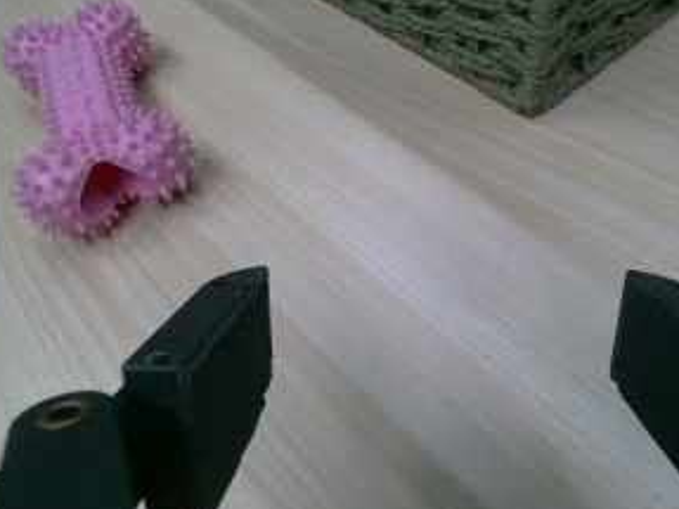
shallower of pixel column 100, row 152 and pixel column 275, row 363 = pixel column 275, row 363
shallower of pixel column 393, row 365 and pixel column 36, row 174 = pixel column 393, row 365
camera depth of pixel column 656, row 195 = 0.158 m
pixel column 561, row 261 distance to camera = 0.152 m
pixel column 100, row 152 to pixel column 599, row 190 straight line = 0.166 m
